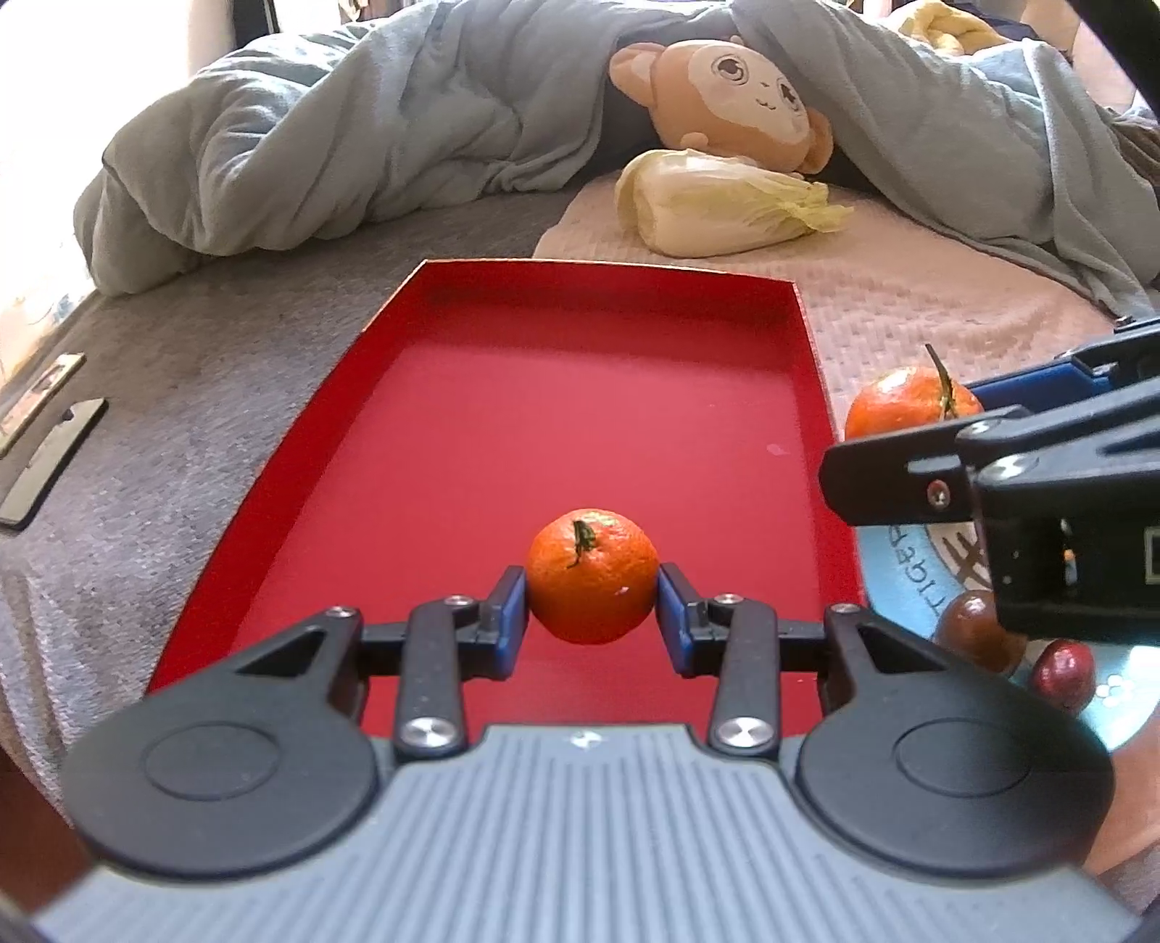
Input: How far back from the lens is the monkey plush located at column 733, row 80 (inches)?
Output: 15.7 inches
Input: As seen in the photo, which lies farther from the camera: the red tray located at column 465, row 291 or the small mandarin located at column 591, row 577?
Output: The red tray
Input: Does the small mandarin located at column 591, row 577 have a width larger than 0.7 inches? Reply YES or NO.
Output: YES
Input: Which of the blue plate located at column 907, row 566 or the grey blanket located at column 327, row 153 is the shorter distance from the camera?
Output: The blue plate
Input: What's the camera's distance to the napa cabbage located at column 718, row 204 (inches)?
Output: 14.2 inches
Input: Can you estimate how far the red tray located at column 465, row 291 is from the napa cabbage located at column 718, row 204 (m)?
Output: 0.193 meters
